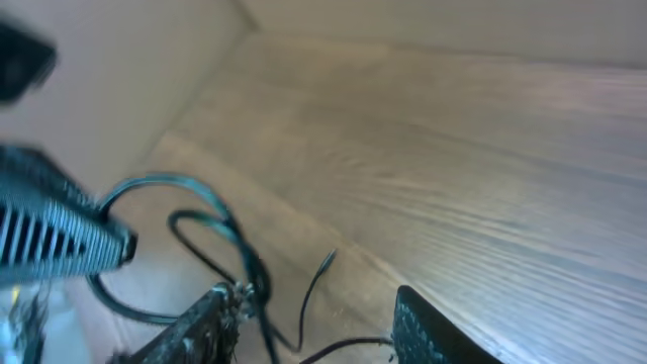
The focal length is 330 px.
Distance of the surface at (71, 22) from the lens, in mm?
roughly 687 mm
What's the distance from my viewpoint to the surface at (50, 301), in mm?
roughly 2311 mm
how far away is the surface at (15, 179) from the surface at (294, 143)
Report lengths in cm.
roughly 50.8 cm
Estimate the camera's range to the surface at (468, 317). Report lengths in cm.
roughly 36.3 cm
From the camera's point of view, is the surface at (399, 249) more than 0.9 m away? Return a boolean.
false
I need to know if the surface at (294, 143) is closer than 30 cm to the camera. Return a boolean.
false
